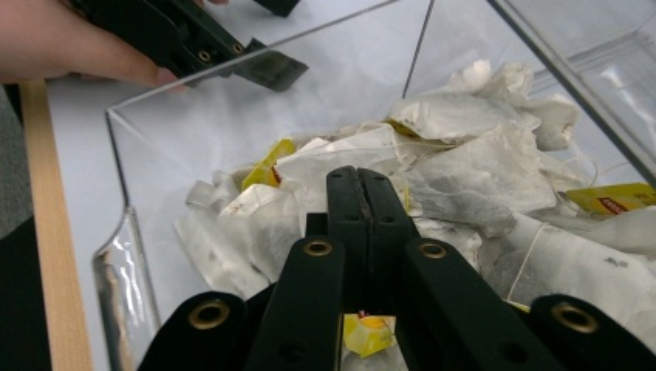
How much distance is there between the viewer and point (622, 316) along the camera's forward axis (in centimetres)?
9.7

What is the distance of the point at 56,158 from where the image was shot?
0.705 feet

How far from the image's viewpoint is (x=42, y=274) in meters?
0.19

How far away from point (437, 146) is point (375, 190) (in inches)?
2.03

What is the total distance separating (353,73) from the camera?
224 millimetres

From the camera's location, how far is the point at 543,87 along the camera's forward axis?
21.1cm

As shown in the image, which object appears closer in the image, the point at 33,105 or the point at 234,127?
the point at 234,127

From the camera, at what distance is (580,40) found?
9.00 inches

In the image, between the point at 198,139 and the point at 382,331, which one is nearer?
the point at 382,331

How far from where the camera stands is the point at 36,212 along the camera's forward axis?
206 millimetres

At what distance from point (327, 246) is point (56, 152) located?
230mm

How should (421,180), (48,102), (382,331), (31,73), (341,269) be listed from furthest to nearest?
(48,102), (31,73), (421,180), (382,331), (341,269)

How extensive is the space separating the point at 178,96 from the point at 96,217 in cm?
8.9

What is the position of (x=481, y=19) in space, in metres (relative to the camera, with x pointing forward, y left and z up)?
(0.239, -0.110, 0.119)

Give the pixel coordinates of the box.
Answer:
[124,255]

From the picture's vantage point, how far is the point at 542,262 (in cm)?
11.0

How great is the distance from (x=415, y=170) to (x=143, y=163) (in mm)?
163

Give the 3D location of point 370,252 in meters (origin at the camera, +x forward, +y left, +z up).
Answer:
(0.080, -0.010, -0.016)
